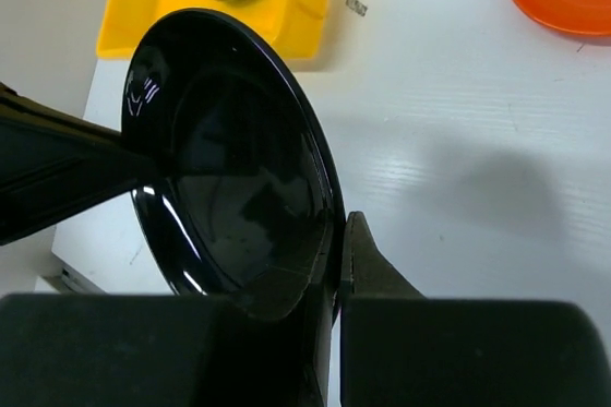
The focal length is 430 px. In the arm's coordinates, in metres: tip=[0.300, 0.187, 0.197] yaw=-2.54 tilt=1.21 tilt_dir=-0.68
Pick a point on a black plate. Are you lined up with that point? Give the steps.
Black plate: at (238, 219)
Where the gripper would land if lowered vertically: (507, 244)
Offset right in the picture ≈ -0.071 m
Offset up in the picture ≈ 0.005 m
Picture right, in the arm's axes = (cos(yaw), sin(yaw)) = (cos(-2.54), sin(-2.54)) = (-0.824, -0.566)
Picture up, in the arm's axes = (-sin(yaw), cos(yaw)) = (0.566, -0.824)
Move = offset right · picture right + offset up · picture up = -0.071 · (-0.824, -0.566) + 0.005 · (0.566, -0.824) = (0.061, 0.036) m
Goal = tip + move = (0.300, 0.187) + (0.061, 0.036) = (0.361, 0.223) m
Length of the move = √(0.061² + 0.036²) = 0.071 m
Lined up (within 0.02 m)? 0.071 ≥ 0.02, so no
